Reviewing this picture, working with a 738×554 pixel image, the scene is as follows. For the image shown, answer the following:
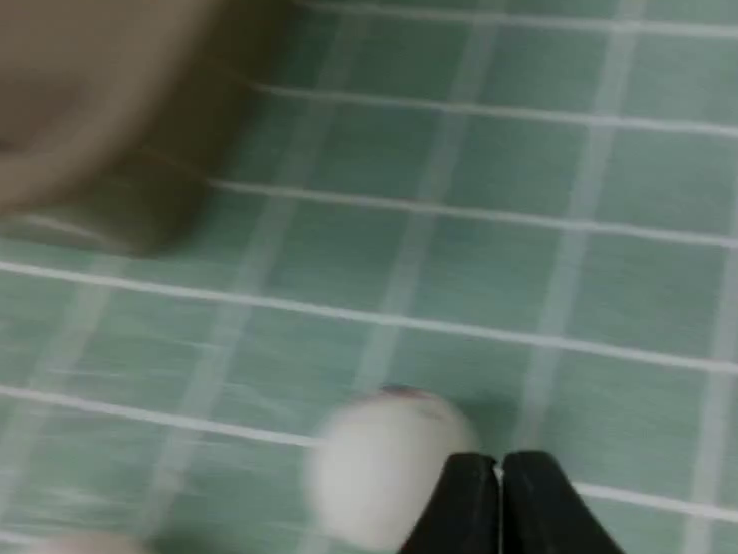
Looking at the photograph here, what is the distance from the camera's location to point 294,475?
0.233 meters

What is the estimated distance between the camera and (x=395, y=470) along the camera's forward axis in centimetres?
22.6

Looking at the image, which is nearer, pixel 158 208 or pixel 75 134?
pixel 75 134

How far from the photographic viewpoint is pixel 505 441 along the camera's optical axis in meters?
0.229

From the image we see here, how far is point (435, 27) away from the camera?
293 millimetres

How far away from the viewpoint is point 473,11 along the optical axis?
29.4 centimetres

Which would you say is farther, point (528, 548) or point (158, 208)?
point (158, 208)

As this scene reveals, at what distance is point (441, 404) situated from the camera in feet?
0.768

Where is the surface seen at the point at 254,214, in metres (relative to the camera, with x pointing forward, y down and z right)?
(0.270, -0.018, -0.033)

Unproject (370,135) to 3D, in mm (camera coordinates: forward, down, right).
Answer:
(277, -43, 1)

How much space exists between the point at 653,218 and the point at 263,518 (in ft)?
0.437

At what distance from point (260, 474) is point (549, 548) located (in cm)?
15.6

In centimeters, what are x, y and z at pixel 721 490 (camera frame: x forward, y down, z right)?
(21.7, 5.3, 8.7)

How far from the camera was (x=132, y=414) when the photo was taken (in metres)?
0.247

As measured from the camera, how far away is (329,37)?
0.297 metres

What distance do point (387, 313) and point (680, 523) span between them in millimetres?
93

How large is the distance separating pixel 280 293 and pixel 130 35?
109 mm

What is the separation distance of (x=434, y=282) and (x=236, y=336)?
5.6 cm

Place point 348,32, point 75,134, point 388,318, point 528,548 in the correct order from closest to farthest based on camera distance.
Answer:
point 528,548 → point 75,134 → point 388,318 → point 348,32

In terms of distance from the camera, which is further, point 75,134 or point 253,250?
point 253,250

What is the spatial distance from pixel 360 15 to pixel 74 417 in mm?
151

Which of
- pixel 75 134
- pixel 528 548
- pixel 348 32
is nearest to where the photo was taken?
pixel 528 548

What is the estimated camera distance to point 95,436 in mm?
245
